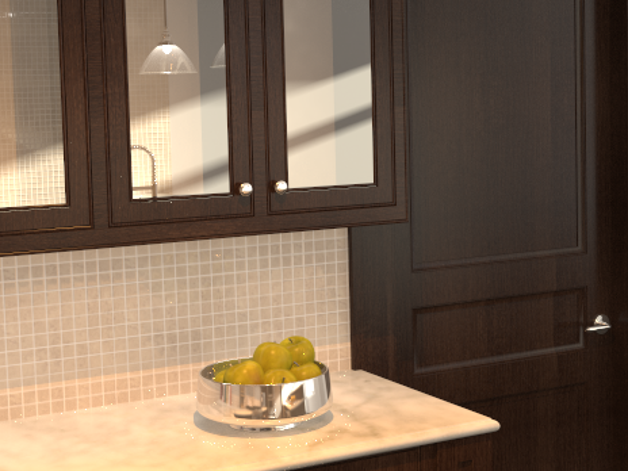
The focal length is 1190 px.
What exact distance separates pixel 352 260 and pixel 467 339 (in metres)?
0.55

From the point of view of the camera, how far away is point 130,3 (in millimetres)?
2602

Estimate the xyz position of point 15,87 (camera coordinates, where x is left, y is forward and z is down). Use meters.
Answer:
(0.63, 2.50, -0.31)

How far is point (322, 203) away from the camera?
287cm

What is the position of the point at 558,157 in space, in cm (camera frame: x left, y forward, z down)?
(-76, 370, -24)

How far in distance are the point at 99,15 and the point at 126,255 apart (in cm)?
66

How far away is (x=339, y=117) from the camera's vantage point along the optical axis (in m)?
2.87

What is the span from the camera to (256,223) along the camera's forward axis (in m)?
2.79

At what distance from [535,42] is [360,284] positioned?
97cm

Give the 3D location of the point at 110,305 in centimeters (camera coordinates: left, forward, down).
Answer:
(50, 295, 17)

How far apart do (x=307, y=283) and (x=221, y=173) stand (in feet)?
1.89

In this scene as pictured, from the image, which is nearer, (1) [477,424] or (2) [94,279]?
(1) [477,424]

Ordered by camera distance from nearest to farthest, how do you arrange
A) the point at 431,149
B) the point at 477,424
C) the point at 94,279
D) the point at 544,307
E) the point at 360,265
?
the point at 477,424
the point at 94,279
the point at 360,265
the point at 431,149
the point at 544,307

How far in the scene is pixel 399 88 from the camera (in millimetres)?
2943

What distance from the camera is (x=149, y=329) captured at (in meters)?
3.01

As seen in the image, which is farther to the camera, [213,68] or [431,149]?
[431,149]

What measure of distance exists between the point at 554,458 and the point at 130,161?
1.85 meters

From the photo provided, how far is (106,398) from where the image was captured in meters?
2.97

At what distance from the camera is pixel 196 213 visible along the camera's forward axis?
2716 millimetres

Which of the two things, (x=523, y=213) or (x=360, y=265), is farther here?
(x=523, y=213)

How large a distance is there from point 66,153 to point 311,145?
0.60 metres

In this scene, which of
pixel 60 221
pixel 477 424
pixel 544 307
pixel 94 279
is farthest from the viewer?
pixel 544 307

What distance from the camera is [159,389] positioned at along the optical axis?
119 inches
